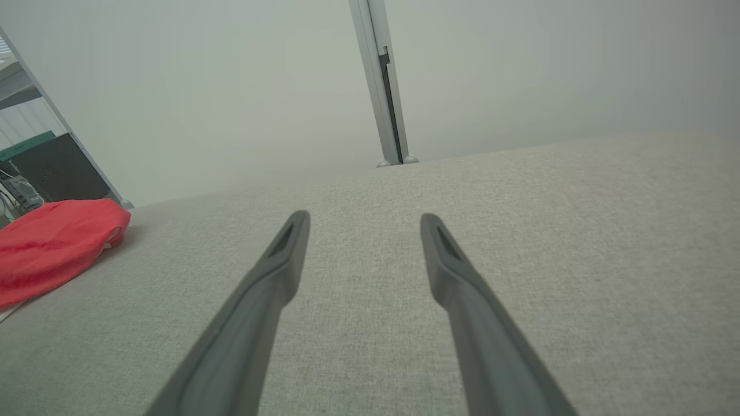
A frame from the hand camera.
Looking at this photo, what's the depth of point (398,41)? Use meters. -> 0.567 meters
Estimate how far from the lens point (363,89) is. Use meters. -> 0.629 meters
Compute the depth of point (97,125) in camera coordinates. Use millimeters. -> 811 millimeters
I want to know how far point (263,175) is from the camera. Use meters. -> 0.809 meters
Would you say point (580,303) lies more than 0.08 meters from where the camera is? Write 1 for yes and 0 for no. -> 1
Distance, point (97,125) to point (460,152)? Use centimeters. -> 104.4 centimeters
